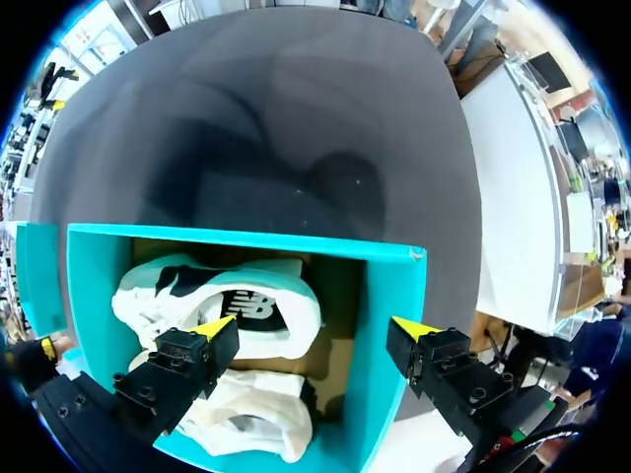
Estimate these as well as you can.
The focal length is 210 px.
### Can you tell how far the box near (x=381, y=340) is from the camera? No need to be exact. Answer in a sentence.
The box near (x=381, y=340) sits 18 cm from the camera.

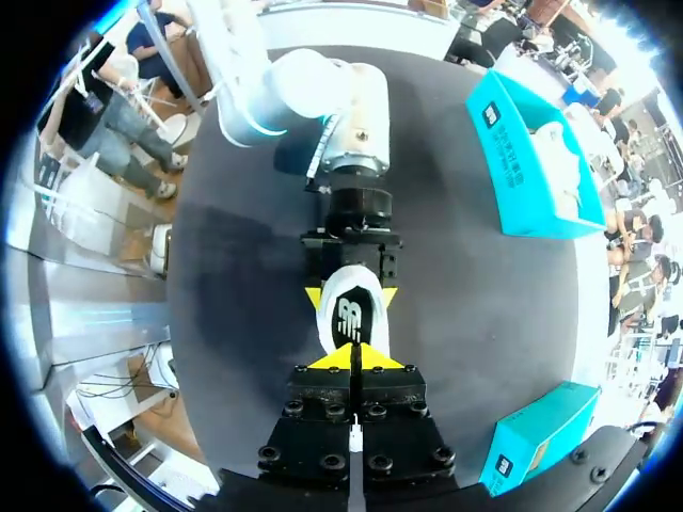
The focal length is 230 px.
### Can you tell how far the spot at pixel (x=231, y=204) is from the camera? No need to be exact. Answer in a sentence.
The spot at pixel (x=231, y=204) sits 33 cm from the camera.

